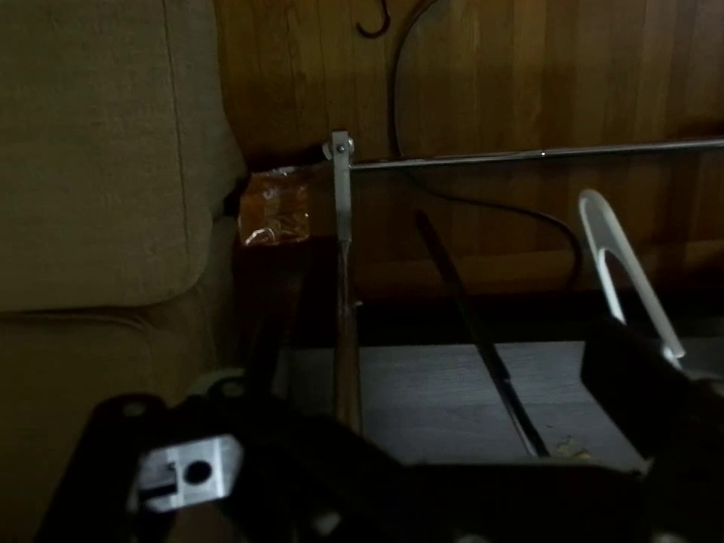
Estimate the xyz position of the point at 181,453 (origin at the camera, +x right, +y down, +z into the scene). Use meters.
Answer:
(-0.036, 0.036, 0.109)

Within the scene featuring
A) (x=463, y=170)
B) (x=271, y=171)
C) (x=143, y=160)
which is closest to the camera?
(x=143, y=160)

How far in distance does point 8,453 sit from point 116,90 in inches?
17.33

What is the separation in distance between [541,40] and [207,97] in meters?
0.564

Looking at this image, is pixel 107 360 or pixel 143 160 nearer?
pixel 143 160

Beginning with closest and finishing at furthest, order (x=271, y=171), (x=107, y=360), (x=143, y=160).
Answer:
(x=143, y=160)
(x=107, y=360)
(x=271, y=171)

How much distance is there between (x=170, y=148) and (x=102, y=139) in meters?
0.061

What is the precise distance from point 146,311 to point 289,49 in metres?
0.538

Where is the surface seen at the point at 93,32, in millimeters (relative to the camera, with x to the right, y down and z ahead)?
(-232, -208, 467)

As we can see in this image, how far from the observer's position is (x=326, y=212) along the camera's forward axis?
99.6 centimetres

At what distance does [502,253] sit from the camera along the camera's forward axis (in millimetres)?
1043

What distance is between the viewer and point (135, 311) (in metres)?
0.579

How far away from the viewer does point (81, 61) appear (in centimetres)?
47.2

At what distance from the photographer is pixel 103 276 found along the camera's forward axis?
543 millimetres

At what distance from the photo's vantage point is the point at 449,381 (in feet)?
1.984

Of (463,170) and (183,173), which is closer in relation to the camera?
(183,173)

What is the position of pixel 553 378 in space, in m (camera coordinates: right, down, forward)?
(0.205, 0.116, 0.610)

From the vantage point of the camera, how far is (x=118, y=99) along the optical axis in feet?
1.604

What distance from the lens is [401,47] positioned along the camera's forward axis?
3.024 ft

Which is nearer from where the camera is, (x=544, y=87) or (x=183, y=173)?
(x=183, y=173)

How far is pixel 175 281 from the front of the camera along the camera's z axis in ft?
1.866

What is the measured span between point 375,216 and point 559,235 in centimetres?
33.8

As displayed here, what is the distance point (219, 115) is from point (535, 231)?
590mm
